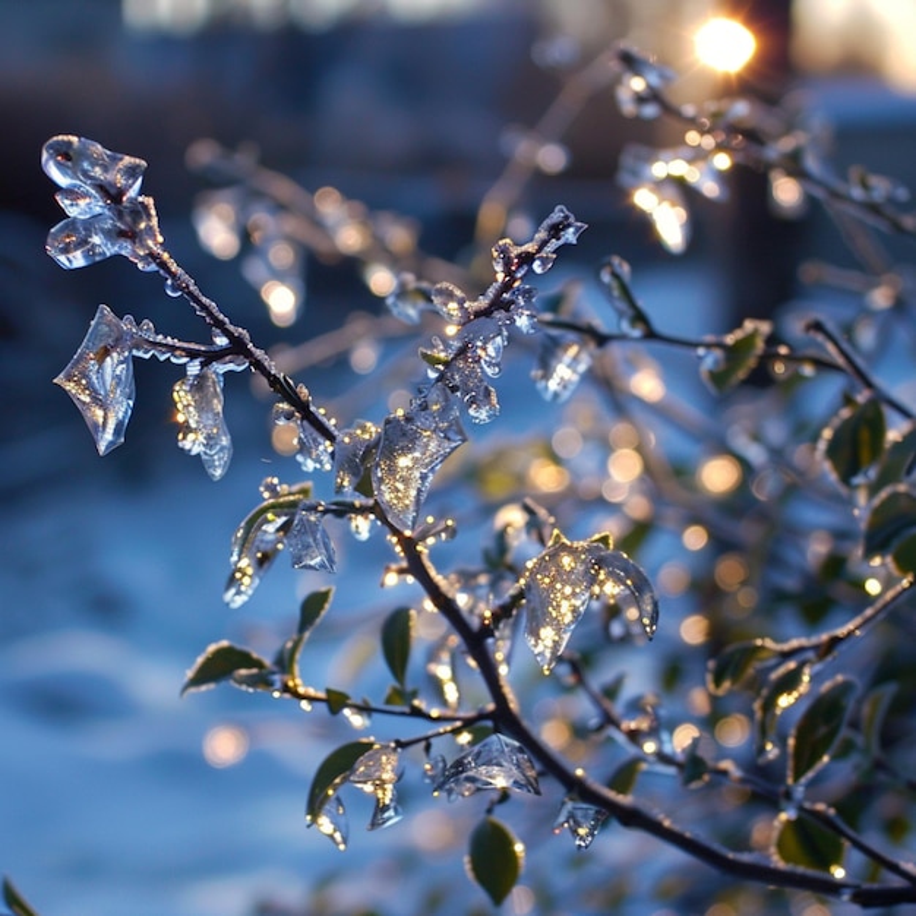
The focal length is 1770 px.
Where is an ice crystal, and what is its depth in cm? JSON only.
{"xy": [103, 379], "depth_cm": 33.6}
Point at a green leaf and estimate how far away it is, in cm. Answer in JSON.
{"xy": [820, 729], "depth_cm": 42.7}
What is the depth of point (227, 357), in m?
0.344
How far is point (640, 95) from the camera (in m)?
0.498
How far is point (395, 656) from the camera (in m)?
0.416
